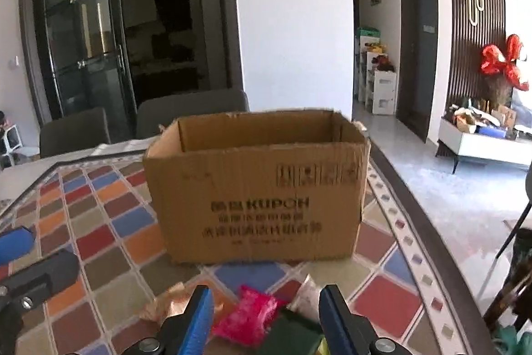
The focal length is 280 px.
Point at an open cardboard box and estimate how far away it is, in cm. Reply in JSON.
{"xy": [262, 198], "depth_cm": 28.4}
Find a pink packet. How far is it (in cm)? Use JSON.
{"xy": [249, 314], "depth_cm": 25.4}
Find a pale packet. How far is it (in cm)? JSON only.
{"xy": [307, 294], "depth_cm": 27.0}
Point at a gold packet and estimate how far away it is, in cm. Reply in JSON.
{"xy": [168, 301], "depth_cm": 25.8}
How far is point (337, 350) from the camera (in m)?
0.083
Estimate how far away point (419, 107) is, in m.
2.714
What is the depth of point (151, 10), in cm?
264.6
